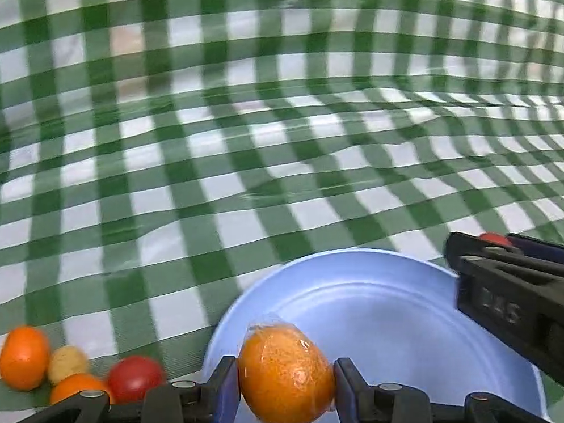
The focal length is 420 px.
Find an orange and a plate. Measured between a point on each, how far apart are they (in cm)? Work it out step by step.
Orange: pixel (286, 379), depth: about 12.7 cm
Plate: pixel (384, 310), depth: about 26.6 cm
Gap in the image plane: about 6.2 cm
Depth gap = 26.6 - 12.7 = 13.9 cm
Distance = sqrt(gap in the image plane^2 + depth gap^2) = sqrt(6.2^2 + 13.9^2) = 15.2 cm
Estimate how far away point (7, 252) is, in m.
0.27
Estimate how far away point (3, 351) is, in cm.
19.4
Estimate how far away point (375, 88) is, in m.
0.48
